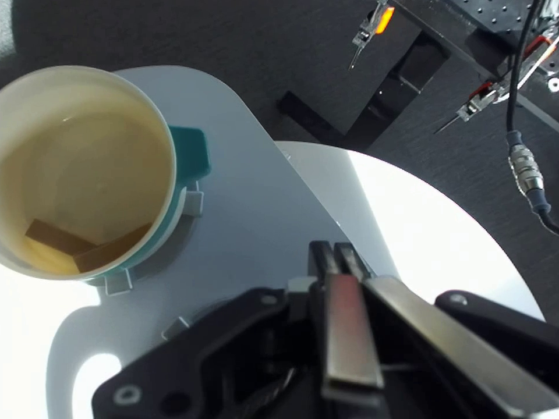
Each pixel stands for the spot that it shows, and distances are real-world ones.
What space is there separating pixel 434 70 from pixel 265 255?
0.689 meters

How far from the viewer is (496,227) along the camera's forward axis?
5.237 feet

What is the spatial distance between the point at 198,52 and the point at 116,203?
4.796 feet

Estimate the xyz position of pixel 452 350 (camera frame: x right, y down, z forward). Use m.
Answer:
(0.036, 0.030, 0.093)

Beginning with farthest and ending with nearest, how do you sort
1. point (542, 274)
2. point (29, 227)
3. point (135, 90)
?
point (542, 274) → point (29, 227) → point (135, 90)

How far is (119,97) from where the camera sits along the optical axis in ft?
0.844

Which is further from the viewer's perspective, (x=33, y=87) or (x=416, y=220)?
(x=416, y=220)

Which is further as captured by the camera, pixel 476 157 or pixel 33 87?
pixel 476 157

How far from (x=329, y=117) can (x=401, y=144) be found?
288mm

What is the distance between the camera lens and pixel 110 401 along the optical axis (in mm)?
73

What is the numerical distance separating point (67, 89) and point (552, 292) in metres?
1.762

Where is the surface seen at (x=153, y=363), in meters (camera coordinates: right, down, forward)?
(-0.026, 0.032, 0.087)

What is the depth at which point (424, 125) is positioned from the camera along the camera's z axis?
5.352 feet

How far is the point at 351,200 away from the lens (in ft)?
2.566

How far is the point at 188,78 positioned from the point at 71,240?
150 mm

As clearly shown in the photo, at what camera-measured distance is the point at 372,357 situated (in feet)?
0.291

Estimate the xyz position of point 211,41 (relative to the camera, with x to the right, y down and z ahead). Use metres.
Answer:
(-0.261, -0.638, 1.615)

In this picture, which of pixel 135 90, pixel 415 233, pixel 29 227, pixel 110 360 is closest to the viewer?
pixel 135 90

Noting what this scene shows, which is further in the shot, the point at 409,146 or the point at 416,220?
the point at 409,146

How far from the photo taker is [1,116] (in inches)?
9.50

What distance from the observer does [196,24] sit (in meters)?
1.620

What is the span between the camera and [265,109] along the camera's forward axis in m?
1.586

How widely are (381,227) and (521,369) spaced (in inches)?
27.89
